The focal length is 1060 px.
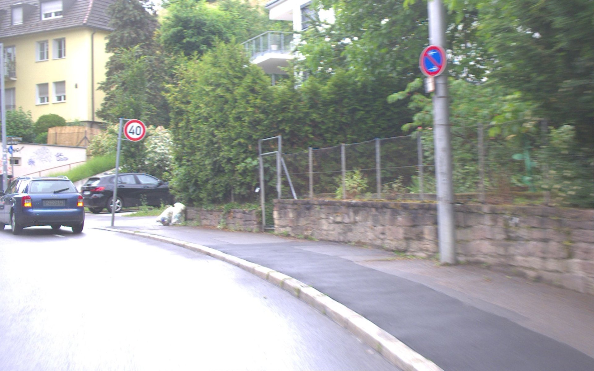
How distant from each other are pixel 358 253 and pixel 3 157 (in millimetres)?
39532

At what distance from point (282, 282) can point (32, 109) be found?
51777mm

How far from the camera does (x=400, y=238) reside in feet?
55.1

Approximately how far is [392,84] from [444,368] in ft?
61.8

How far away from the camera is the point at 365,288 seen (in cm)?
1181

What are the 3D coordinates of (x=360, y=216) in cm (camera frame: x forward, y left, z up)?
(1858, -115, -61)

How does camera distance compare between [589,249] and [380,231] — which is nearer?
[589,249]

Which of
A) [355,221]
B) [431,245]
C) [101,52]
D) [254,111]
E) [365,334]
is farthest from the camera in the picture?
[101,52]

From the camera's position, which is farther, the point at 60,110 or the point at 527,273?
the point at 60,110

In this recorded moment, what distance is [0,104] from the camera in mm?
71706

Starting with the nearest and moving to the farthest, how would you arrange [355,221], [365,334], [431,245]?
[365,334], [431,245], [355,221]

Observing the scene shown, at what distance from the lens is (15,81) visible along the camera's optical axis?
70.9 m

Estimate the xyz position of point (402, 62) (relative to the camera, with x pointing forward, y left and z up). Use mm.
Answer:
(25118, -2540, 2813)

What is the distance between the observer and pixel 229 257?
56.8ft

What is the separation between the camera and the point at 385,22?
86.1ft

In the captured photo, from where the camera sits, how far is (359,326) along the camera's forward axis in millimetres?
9620

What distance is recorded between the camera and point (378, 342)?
8827mm

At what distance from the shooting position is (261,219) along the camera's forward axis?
2456 cm

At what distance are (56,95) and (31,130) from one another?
285 inches

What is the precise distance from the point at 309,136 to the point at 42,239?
6623 mm

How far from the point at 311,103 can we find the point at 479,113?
474 cm

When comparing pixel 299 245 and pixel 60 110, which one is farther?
pixel 60 110

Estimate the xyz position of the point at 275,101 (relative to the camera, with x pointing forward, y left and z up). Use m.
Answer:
(24.99, 0.46, 1.89)
